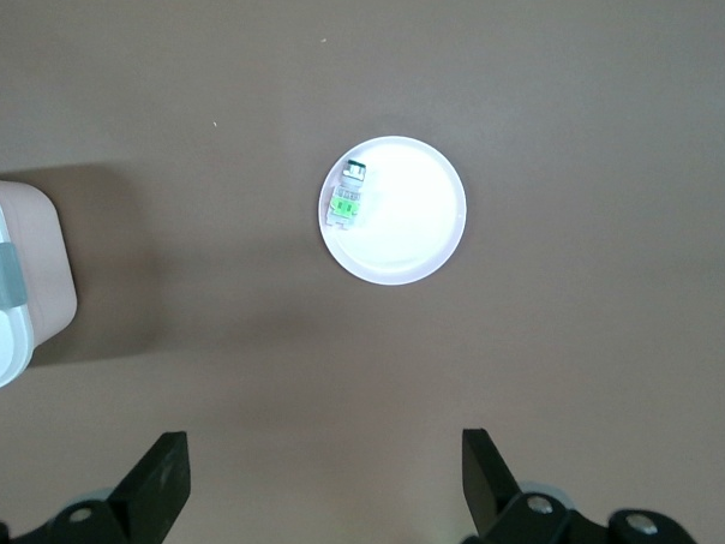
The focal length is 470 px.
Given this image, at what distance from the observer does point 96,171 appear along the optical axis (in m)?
0.581

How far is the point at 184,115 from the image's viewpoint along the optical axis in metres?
0.570

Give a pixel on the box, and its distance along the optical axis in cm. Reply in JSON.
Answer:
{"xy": [0, 292], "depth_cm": 44.8}

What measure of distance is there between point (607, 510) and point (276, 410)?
20.02 inches

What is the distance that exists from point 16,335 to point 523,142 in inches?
24.10

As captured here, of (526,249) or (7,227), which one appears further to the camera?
(526,249)

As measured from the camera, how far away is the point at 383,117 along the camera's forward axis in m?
0.575

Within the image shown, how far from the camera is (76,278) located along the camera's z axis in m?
0.606

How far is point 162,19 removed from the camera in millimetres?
549

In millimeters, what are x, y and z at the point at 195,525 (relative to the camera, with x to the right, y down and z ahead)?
(-247, 374, 678)

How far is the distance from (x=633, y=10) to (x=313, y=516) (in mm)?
792

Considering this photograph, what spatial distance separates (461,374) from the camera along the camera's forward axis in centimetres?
64.0

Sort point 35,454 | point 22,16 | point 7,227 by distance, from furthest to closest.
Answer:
point 35,454 > point 22,16 > point 7,227

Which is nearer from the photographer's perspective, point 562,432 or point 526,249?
point 526,249

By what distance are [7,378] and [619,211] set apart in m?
0.740

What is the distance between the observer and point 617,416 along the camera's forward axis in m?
0.656

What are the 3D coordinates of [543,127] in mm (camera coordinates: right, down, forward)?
(226, -180, 580)

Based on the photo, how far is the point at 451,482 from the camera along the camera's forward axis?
67.1 cm
